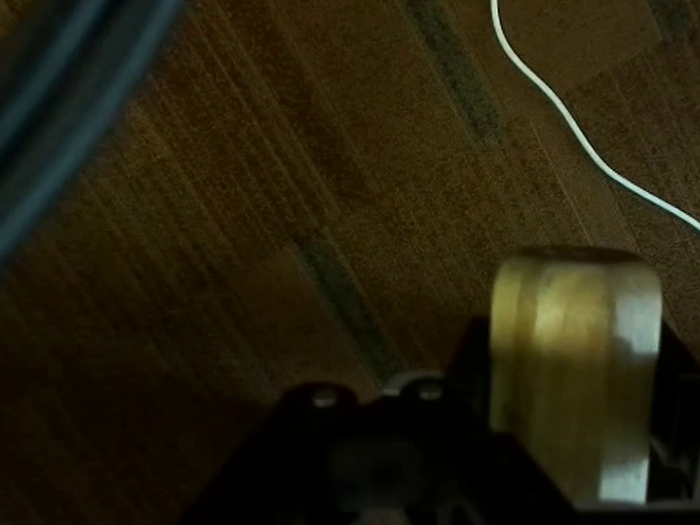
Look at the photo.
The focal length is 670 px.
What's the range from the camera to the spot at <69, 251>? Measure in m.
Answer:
The depth is 0.968 m.
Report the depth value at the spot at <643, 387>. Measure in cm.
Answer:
Roughly 12.6 cm from the viewpoint.
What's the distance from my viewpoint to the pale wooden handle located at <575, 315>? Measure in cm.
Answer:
Looks like 12.3 cm.
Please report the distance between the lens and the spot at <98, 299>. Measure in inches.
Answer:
The camera is 38.5 in from the spot at <98, 299>.
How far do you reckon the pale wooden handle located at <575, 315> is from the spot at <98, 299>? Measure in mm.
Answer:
Roughly 939 mm.
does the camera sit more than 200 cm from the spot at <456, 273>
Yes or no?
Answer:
No.
